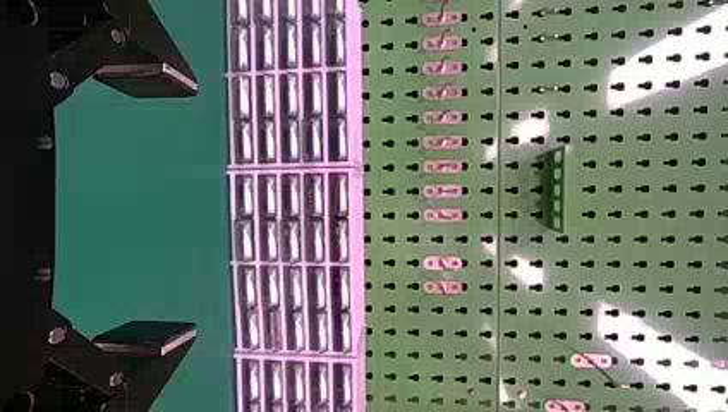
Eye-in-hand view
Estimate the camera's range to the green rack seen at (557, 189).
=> about 69.5 centimeters
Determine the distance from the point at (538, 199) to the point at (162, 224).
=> about 66.6 centimeters
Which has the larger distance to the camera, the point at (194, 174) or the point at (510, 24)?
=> the point at (510, 24)
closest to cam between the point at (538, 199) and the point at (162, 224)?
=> the point at (162, 224)
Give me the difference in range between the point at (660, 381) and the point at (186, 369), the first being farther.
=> about 20.6 centimeters
